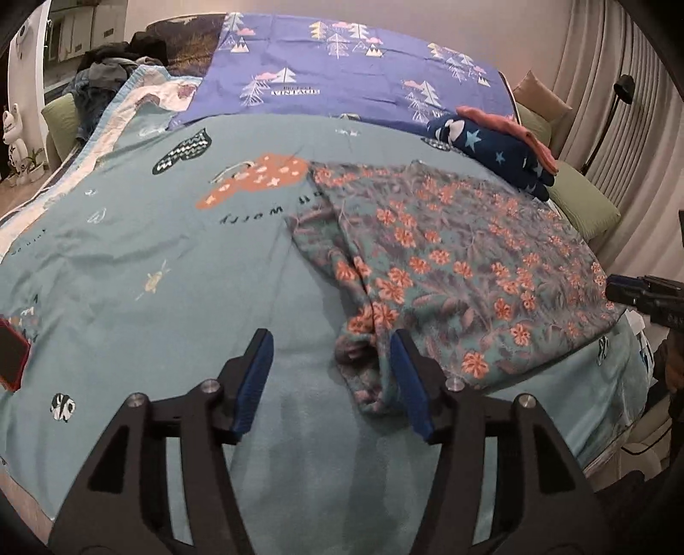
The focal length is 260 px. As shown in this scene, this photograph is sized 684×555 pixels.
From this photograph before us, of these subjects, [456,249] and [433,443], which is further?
[456,249]

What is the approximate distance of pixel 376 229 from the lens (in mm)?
202

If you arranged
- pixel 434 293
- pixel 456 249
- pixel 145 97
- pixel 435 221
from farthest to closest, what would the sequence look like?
pixel 145 97
pixel 435 221
pixel 456 249
pixel 434 293

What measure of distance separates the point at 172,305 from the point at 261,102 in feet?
2.49

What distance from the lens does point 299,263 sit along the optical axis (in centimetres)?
19.6

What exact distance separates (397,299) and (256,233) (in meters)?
0.14

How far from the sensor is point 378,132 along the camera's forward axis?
17.64 inches

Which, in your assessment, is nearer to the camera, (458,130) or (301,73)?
(458,130)

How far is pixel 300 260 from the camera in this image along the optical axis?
197mm

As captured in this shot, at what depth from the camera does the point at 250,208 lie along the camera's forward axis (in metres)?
0.26

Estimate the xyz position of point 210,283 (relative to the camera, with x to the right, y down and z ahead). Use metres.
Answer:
(-0.097, 0.010, 0.196)

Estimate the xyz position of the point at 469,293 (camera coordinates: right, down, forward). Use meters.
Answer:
(0.098, 0.016, 0.169)

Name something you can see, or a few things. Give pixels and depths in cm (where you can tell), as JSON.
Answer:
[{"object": "teal bedspread", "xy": [128, 265], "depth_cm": 24.5}, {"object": "floral garment", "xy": [449, 265], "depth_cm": 19.1}, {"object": "red-edged phone", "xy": [13, 354]}, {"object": "purple tree-print sheet", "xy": [342, 73], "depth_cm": 81.3}]

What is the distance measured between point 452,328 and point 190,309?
18.7cm

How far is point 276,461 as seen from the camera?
10.4 cm

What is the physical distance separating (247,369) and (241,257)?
0.14m

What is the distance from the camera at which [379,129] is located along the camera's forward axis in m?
0.46

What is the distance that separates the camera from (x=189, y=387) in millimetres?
136
